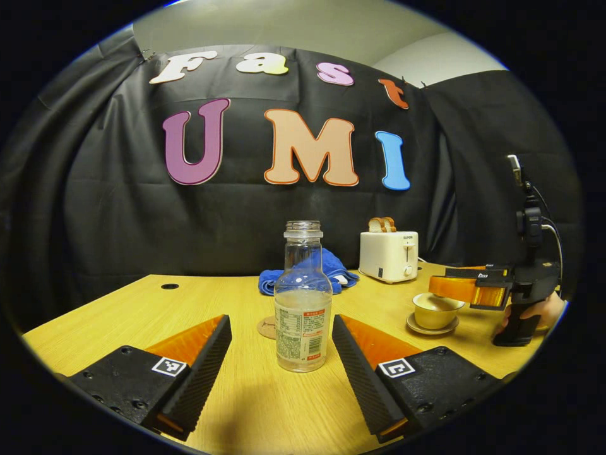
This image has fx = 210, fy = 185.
distance camera to the wooden table seen at x=146, y=309:
27.1 centimetres.
camera-to-spot at pixel x=275, y=206 distance:
59.7 centimetres.
nearer the camera, the spot at pixel x=318, y=308 or the round coaster seen at x=266, y=327:
The spot at pixel x=318, y=308.
